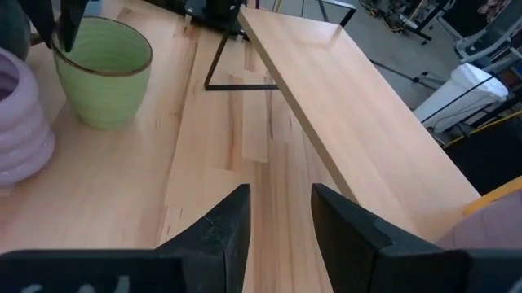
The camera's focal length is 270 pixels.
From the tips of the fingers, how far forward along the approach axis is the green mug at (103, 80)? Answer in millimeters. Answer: 159mm along the approach axis.
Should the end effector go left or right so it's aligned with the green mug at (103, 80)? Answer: It's left for the green mug at (103, 80).
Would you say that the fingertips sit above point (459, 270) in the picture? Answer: Yes.
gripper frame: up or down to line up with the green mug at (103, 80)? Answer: Go up.
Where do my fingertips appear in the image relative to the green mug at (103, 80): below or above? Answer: In the image, the fingertips are below the green mug at (103, 80).
